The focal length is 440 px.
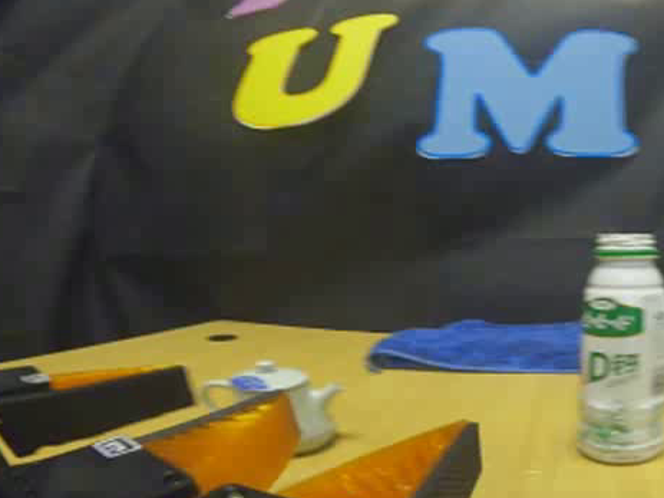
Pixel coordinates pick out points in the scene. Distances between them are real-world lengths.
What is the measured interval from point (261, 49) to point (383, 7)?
0.979 ft

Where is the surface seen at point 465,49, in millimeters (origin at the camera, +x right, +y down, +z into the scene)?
(192, -408, 680)

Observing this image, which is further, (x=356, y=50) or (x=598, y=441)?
(x=356, y=50)

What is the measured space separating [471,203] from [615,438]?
0.532 m

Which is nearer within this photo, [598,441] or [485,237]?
[598,441]

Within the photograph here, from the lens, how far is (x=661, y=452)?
0.201 m

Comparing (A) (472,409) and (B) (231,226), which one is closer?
(A) (472,409)

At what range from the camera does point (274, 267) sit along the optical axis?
2.918 ft

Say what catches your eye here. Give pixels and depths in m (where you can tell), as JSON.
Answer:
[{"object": "white water bottle", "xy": [625, 350]}, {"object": "teapot", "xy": [311, 414], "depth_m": 0.310}]

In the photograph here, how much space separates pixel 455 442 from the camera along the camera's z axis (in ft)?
0.405

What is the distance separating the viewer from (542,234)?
24.92 inches

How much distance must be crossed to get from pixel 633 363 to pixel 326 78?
792 millimetres

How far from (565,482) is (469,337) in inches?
13.35

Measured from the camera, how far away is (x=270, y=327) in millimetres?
853

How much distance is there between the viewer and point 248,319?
36.80 inches

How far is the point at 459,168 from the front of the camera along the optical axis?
2.273 ft

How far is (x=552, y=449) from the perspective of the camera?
253mm

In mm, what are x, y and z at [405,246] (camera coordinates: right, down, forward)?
(129, -5, 747)
